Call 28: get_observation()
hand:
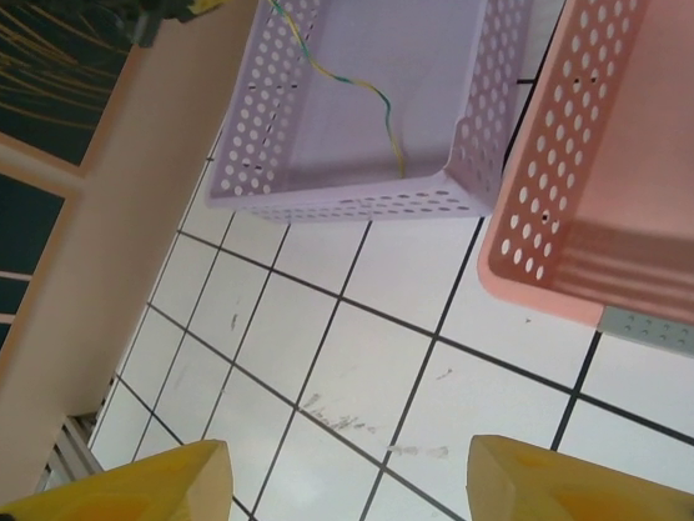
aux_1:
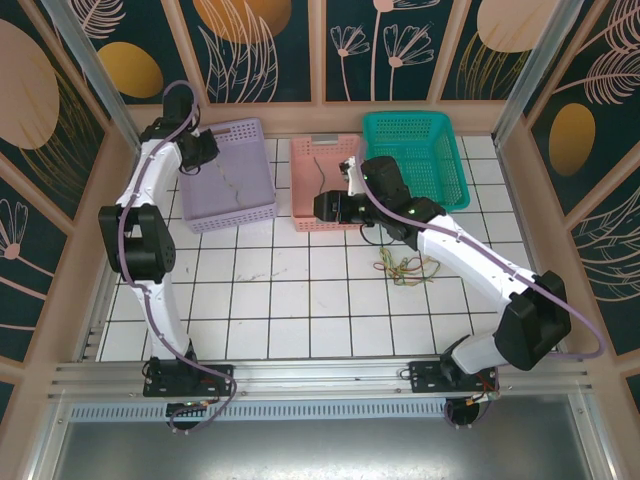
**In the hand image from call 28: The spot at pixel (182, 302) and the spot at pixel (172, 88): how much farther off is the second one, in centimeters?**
Approximately 9.9 cm

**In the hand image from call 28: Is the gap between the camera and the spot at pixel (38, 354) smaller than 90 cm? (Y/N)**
Y

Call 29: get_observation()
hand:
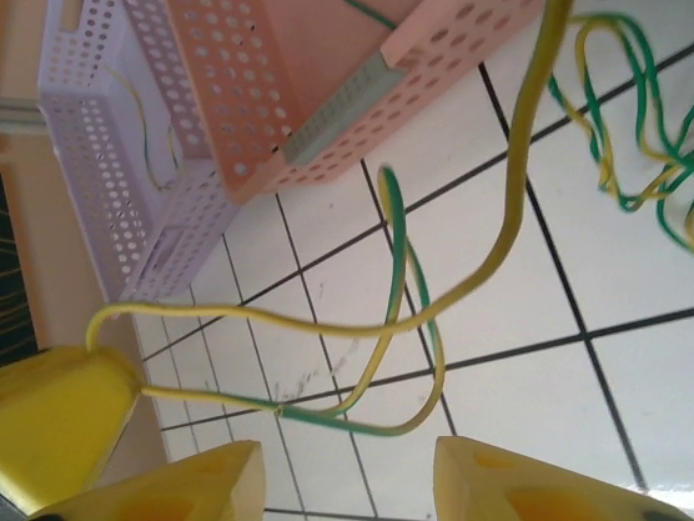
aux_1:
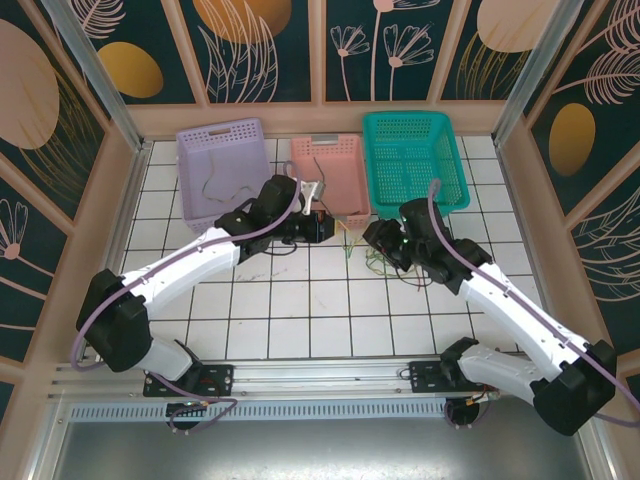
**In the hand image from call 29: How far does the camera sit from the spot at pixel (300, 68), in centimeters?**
Approximately 36.5 cm

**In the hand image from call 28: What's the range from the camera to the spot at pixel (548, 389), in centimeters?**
Approximately 29.3 cm

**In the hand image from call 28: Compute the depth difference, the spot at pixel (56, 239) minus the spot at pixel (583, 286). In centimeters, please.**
Approximately 31.5 cm

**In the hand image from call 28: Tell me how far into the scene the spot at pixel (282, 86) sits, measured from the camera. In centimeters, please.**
Approximately 51.2 cm

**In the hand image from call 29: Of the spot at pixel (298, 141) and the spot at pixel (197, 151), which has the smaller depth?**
The spot at pixel (298, 141)

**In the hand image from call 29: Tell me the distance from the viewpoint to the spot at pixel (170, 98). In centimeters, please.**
Approximately 37.3 cm

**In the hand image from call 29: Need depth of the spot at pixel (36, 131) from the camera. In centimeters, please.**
Approximately 77.8 cm

